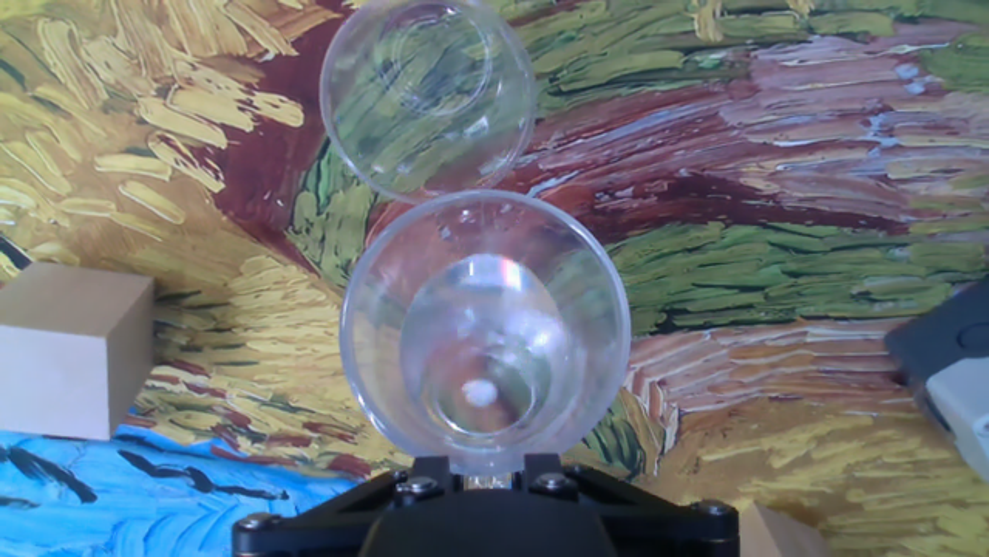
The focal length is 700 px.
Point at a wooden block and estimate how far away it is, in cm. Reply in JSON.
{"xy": [70, 348], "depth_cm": 31.2}
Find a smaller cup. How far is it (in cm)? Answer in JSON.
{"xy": [428, 93], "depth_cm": 33.2}
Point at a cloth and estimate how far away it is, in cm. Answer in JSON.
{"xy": [804, 170], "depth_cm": 36.4}
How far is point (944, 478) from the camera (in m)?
0.47
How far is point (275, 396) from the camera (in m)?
0.40
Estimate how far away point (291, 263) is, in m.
0.37
